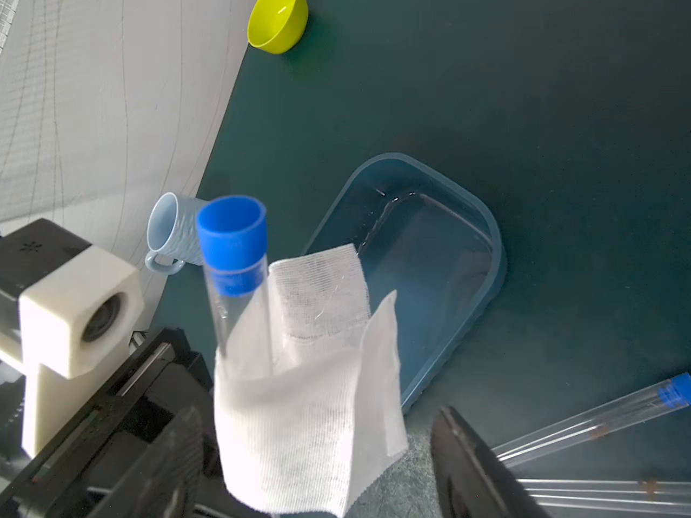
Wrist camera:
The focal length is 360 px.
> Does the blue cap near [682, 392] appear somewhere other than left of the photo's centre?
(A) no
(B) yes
B
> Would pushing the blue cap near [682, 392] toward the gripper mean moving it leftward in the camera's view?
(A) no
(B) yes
B
